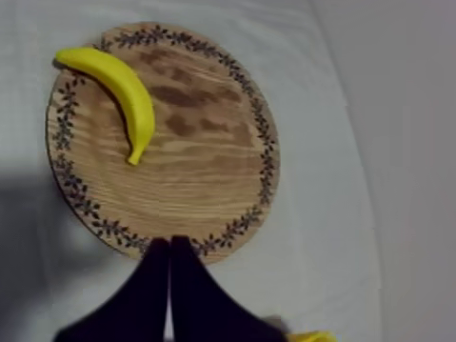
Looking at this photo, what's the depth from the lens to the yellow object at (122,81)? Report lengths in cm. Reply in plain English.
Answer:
Looks like 37.7 centimeters.
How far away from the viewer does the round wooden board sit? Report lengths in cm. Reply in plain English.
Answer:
44.3 centimeters.
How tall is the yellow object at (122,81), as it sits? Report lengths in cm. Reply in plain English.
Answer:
It stands 4.1 centimeters high.
